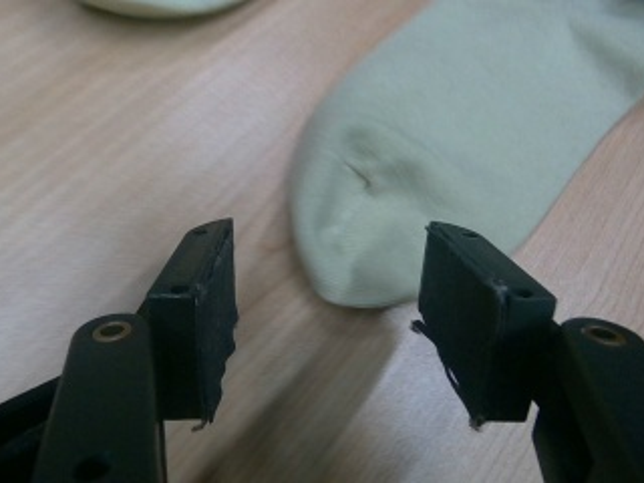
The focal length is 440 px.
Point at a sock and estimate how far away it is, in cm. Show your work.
Pixel: (451, 135)
Edge pixels: (388, 41), (550, 204)
Size in pixels = sqrt((550 - 388)^2 + (204 - 41)^2) = 230 px
Actual size ≈ 7.5 cm
Distance = focal length * actual size / size in pixels = 440 * 7.5 / 230 = 14.3 cm
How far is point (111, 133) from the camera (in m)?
0.126
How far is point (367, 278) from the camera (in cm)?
11.4
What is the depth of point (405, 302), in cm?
11.6
